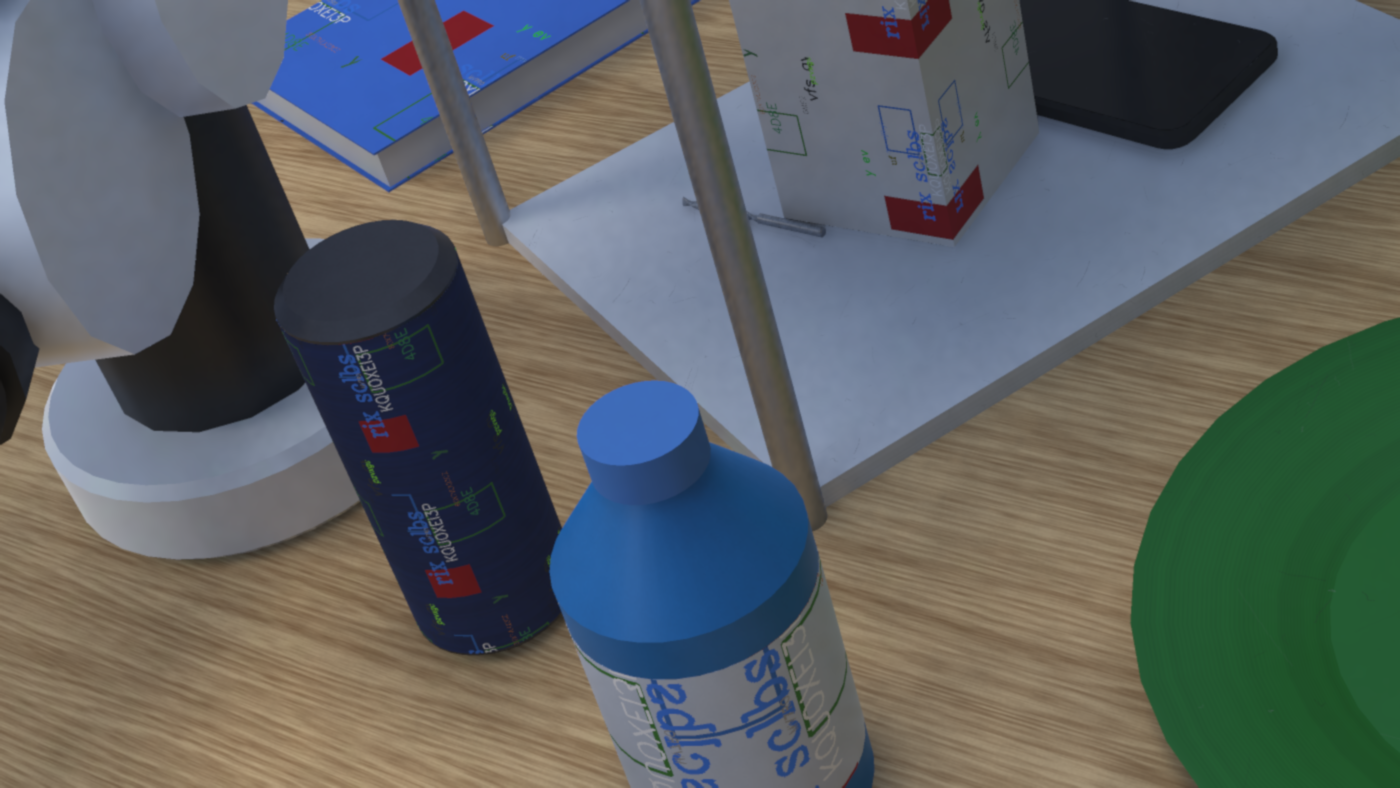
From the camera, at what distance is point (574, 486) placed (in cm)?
69.5

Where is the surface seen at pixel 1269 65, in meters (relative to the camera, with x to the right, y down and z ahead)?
(0.209, -0.120, 0.766)

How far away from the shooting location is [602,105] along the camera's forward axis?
87.6 cm

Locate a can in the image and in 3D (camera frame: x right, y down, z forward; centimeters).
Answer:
[426,430], at (-7.6, 1.0, 58.3)

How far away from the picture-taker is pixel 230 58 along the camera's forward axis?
2.061ft

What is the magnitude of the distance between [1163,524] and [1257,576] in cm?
3.0

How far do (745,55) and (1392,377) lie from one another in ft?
0.793

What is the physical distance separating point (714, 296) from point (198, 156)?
188 mm

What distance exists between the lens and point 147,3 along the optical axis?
584mm

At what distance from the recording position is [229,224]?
26.41 inches

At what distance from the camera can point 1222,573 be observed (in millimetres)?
584

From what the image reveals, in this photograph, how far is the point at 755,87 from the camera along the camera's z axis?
2.394 ft

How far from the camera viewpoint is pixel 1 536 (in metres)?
0.747

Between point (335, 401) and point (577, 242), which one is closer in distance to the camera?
point (335, 401)

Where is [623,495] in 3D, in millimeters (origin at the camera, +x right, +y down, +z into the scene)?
(-18, 24, 495)

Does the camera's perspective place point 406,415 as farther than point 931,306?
No

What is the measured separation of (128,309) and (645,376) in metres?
0.204

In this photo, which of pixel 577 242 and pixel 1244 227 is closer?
pixel 1244 227

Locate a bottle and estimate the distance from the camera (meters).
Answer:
(703, 608), 0.499 meters
